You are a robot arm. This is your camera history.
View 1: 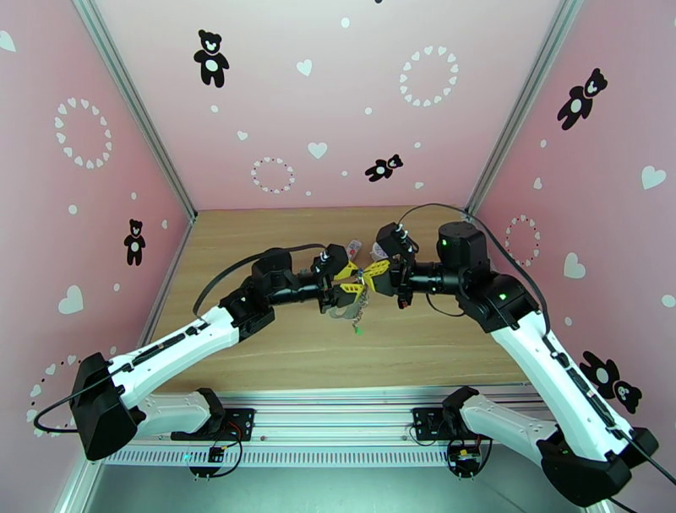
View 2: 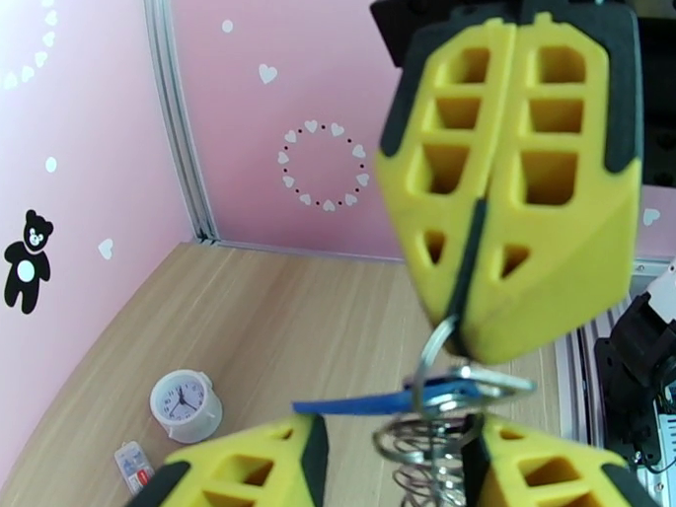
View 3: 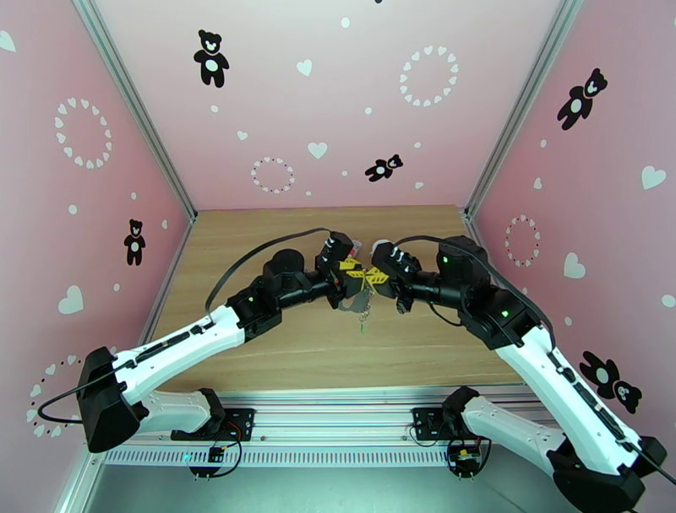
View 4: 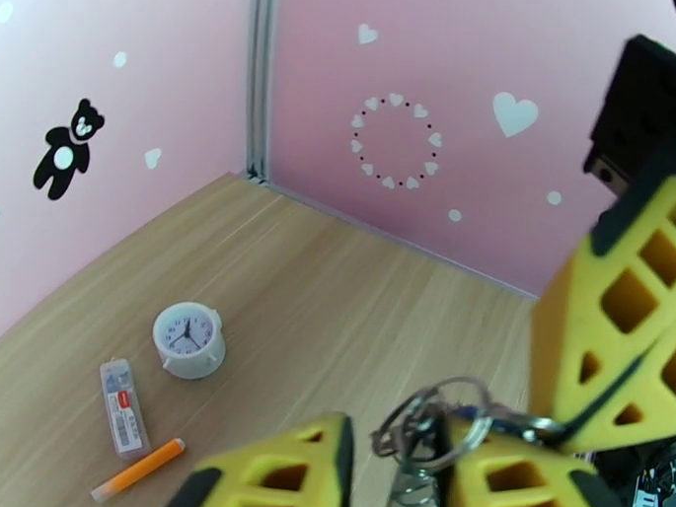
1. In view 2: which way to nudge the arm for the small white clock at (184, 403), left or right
Left
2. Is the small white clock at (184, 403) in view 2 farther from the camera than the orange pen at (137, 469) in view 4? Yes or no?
Yes
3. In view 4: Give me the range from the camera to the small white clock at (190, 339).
Around 424 millimetres
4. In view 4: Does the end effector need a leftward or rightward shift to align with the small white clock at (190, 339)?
Left
